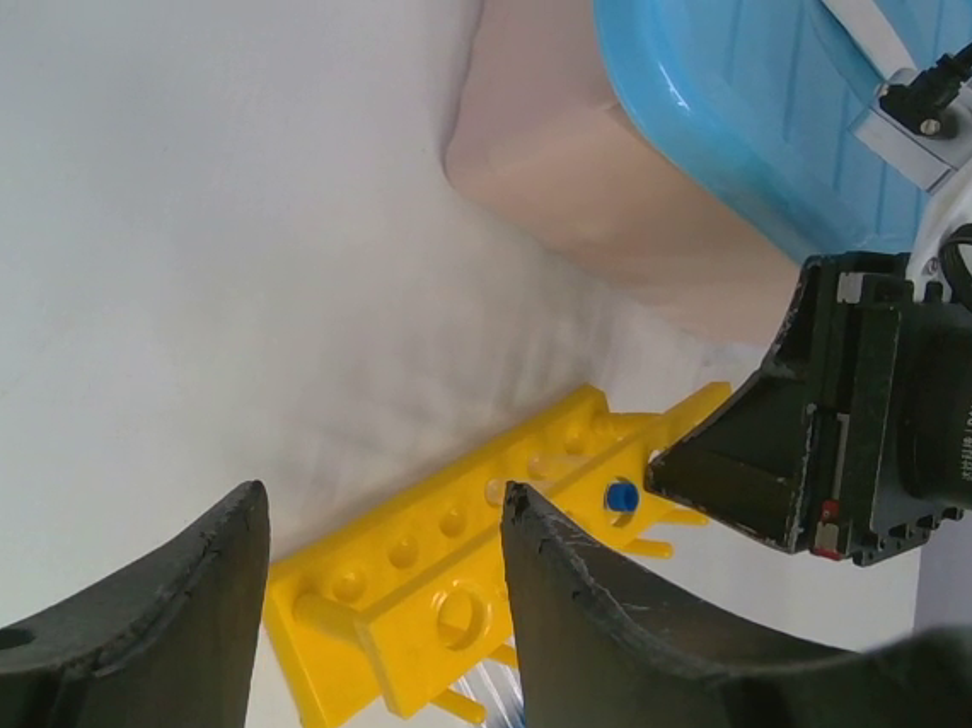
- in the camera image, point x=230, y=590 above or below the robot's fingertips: below
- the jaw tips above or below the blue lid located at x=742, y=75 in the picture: below
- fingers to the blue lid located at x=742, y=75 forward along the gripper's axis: 182 mm
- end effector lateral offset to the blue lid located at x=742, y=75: right 130 mm
